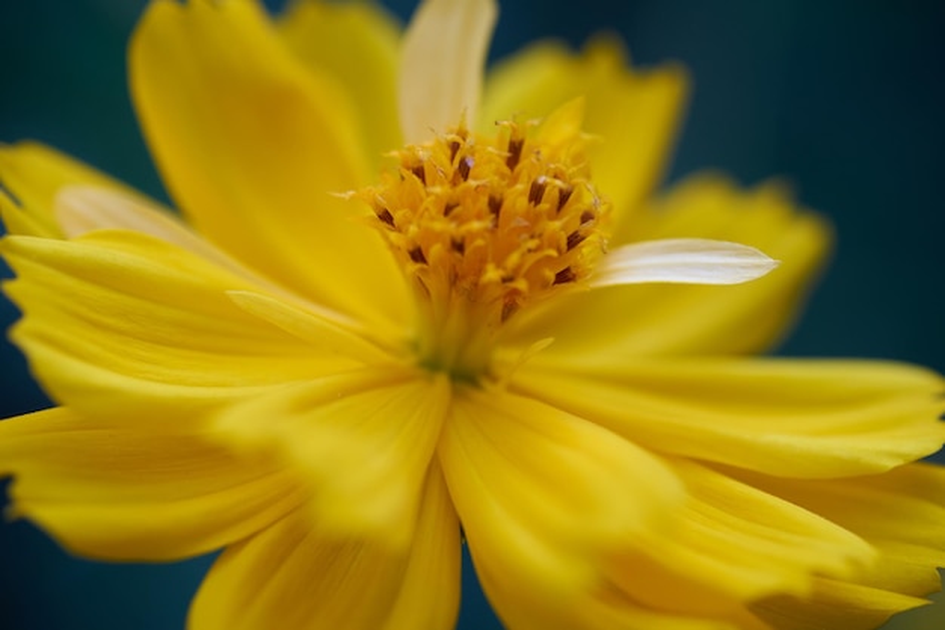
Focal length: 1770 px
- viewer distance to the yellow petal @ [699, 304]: 95 millimeters
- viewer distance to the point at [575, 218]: 81 millimeters
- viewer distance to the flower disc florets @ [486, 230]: 79 millimeters
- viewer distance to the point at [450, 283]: 81 millimeters
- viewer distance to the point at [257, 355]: 78 millimeters
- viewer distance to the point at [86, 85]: 111 millimeters
